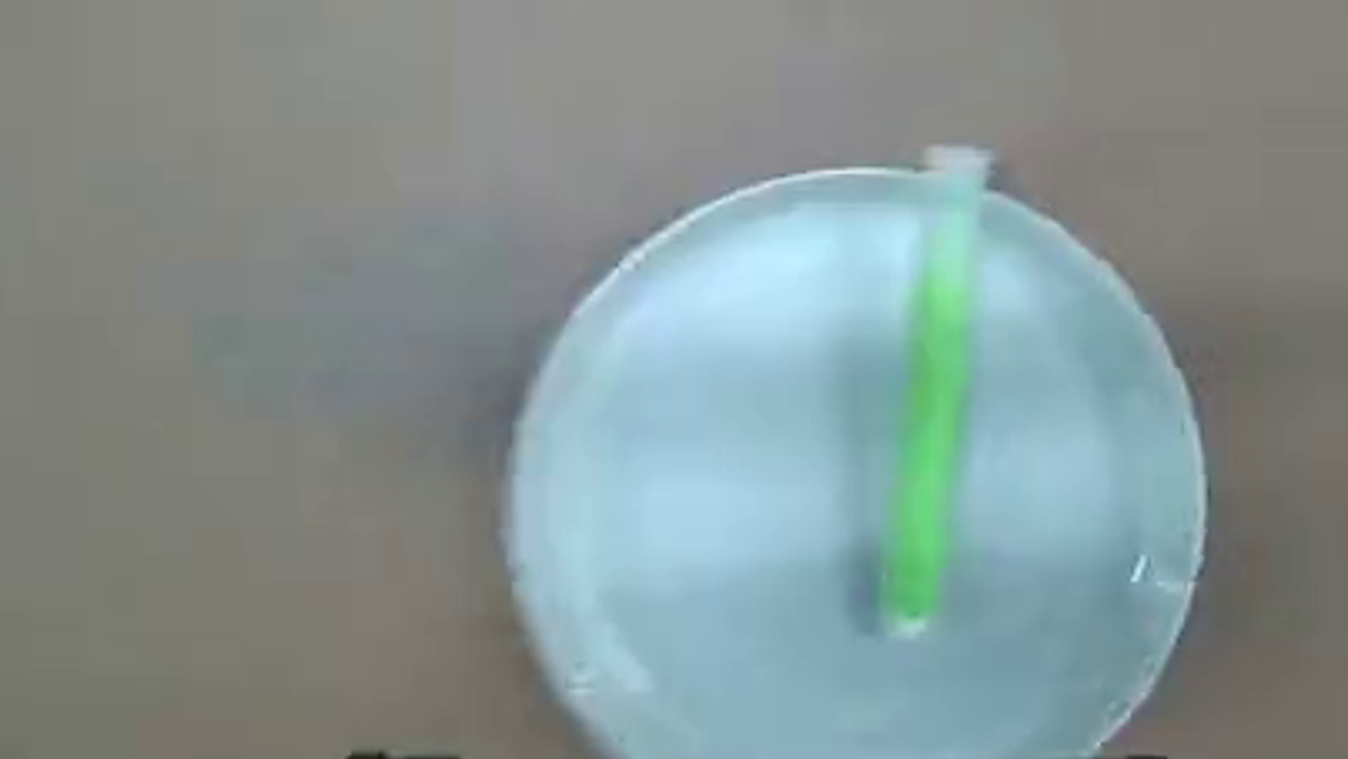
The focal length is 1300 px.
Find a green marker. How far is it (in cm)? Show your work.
Pixel: (931, 402)
Edge pixels: (908, 632), (962, 150)
Size in the image = sqrt((962 - 908)^2 + (632 - 150)^2) = 485 px
Real size ≈ 13.1 cm
Depth = focal length * real size / size in the image = 1300 * 13.1 / 485 = 35.1 cm
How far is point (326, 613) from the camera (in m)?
0.357
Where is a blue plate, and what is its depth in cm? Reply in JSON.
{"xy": [700, 536], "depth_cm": 35.5}
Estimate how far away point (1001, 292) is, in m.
0.351
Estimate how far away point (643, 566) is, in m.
0.353
